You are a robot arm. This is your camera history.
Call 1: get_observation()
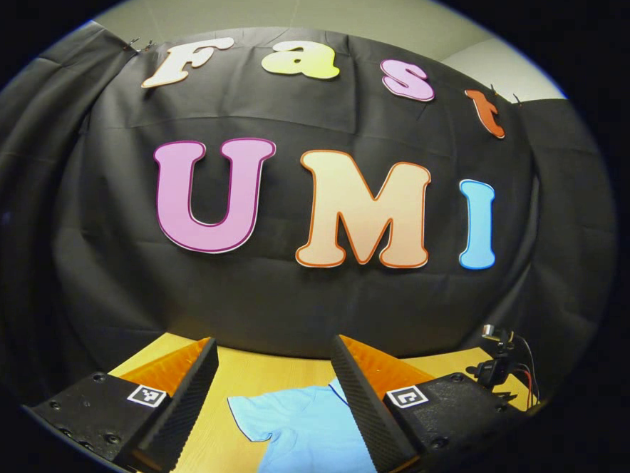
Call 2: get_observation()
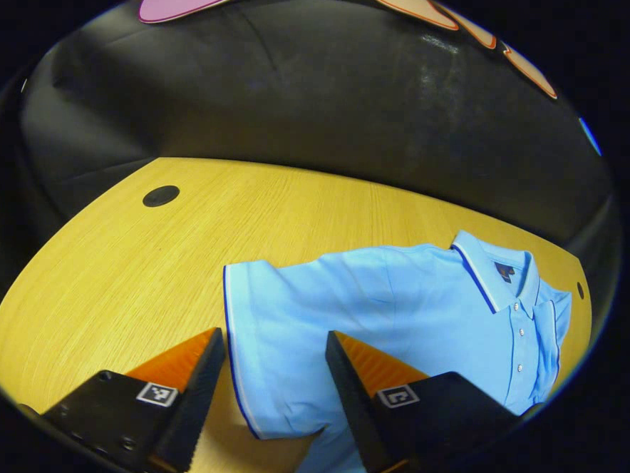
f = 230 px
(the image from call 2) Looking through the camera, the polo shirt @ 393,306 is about 0.167 meters away.
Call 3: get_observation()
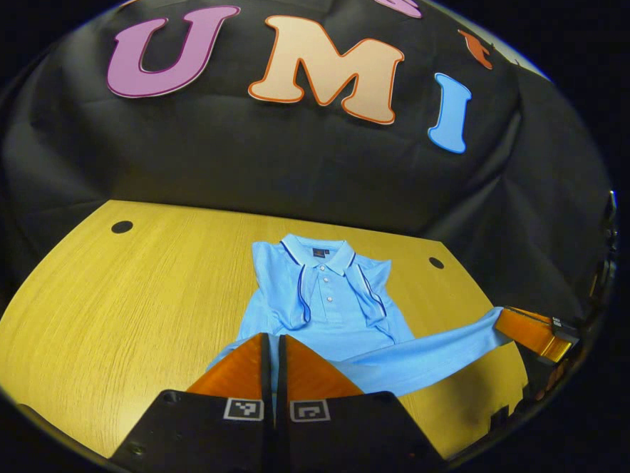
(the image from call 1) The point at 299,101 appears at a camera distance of 0.504 meters.
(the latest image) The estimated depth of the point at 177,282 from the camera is 0.311 meters.
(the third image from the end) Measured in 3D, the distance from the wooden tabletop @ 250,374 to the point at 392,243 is 0.486 meters.
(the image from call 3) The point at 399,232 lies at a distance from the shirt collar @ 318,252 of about 0.337 meters.
